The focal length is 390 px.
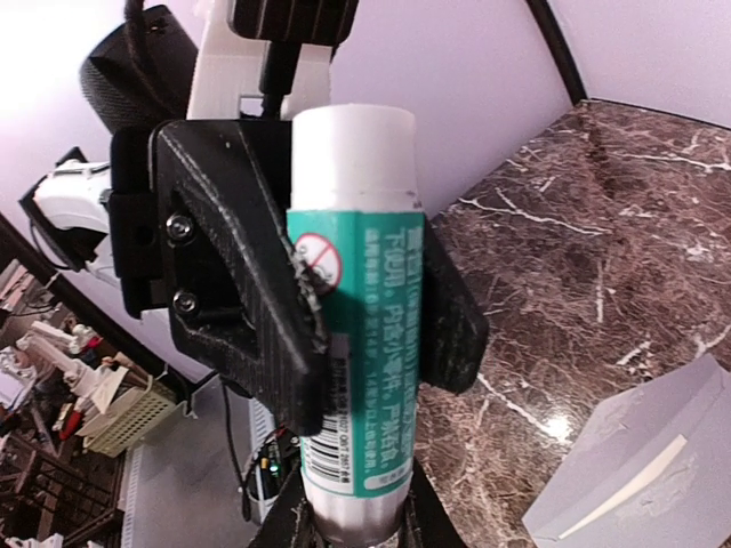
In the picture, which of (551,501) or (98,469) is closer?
(551,501)

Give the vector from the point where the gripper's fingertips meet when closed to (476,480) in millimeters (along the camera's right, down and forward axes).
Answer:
(112, 137, 221)

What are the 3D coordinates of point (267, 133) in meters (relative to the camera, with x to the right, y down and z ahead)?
(-0.024, -0.040, 0.103)

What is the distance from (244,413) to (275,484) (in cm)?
16.4

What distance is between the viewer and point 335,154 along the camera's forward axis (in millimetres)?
56

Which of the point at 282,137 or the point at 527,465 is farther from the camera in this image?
the point at 527,465

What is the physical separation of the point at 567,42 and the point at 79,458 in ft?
13.70

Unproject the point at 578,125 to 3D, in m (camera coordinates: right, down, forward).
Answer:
(0.399, -0.267, 0.585)

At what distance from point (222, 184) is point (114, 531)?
82.5 cm

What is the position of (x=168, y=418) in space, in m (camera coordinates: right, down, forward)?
(-0.389, 0.300, 0.718)

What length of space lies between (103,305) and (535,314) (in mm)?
697

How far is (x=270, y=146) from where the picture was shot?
105mm

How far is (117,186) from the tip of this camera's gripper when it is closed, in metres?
0.11

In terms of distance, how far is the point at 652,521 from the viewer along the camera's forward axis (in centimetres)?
19.3

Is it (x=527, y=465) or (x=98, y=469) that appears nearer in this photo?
(x=527, y=465)

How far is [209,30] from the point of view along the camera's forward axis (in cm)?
10.0

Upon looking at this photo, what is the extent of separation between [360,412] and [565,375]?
1.136ft

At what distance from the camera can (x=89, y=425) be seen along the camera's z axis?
2.185 ft

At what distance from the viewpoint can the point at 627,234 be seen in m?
0.39

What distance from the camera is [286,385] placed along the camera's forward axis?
5.1cm

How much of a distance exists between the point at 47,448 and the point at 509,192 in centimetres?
366.9

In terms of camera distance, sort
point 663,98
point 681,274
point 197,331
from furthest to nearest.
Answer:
point 663,98
point 681,274
point 197,331

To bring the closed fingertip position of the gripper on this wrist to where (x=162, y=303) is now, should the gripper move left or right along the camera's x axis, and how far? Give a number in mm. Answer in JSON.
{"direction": "left", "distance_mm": 64}

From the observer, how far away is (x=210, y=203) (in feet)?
0.23

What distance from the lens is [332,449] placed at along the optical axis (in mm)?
64

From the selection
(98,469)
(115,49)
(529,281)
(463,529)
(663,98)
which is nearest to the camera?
(115,49)

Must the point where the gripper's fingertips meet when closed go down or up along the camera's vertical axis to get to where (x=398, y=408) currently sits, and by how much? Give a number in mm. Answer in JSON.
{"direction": "up", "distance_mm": 30}
